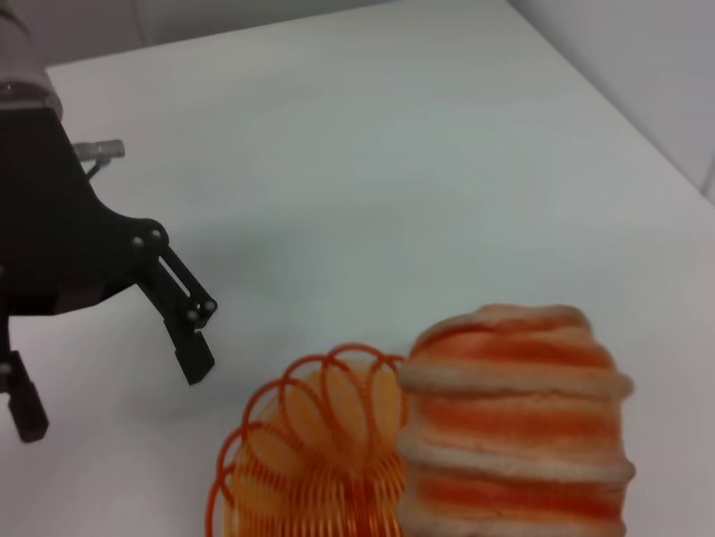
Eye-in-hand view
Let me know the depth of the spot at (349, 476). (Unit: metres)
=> Looks like 0.343 metres.
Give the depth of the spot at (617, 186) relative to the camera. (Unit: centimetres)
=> The depth is 49.5 centimetres.
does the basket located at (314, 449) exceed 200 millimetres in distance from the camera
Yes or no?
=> Yes
